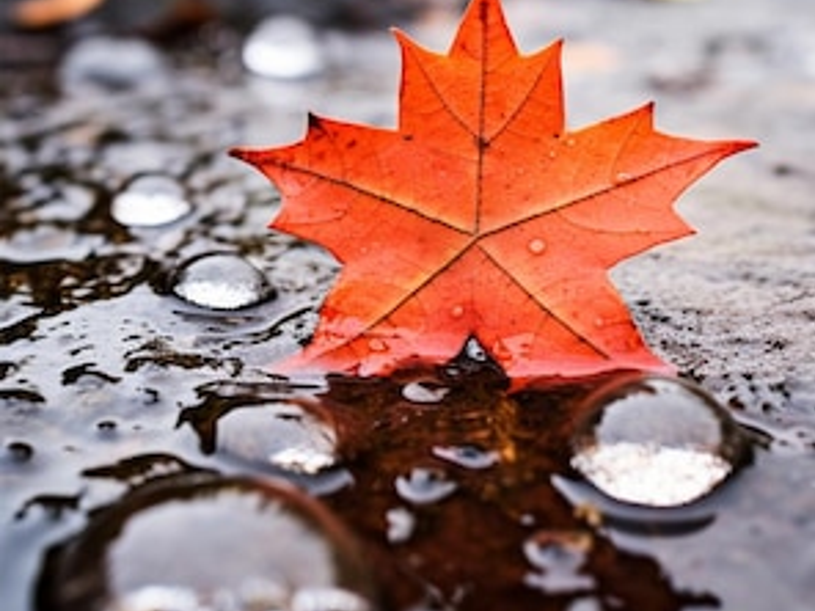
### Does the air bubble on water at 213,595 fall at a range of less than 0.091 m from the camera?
nope

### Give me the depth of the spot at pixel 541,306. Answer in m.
approximately 0.196 m

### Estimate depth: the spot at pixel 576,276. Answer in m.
approximately 0.195 m

